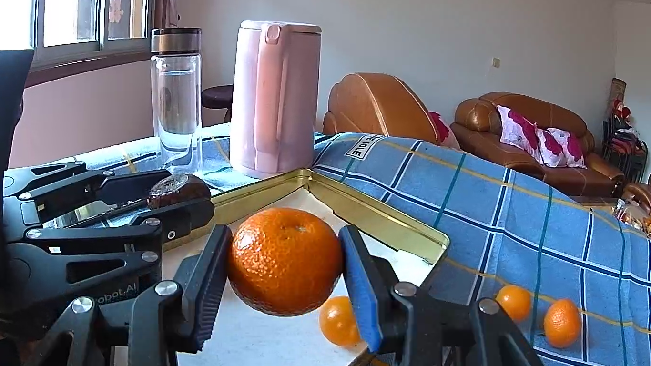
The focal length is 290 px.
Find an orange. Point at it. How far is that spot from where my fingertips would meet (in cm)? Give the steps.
Where the fingertips would meet: pixel (285, 237), depth ≈ 12.9 cm
Orange: pixel (284, 259), depth ≈ 9.4 cm
Forward = object depth - fingertip depth = 9.4 - 12.9 = -3.5 cm
Right of the fingertips ≈ -0.1 cm
Down from the fingertips ≈ -0.2 cm
Straight-line distance = √(forward² + right² + down²) = √((-3.5)² + (-0.1)² + (-0.2)²) = 3.5 cm
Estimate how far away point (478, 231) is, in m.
0.295
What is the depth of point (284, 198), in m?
0.344
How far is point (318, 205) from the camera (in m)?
0.341
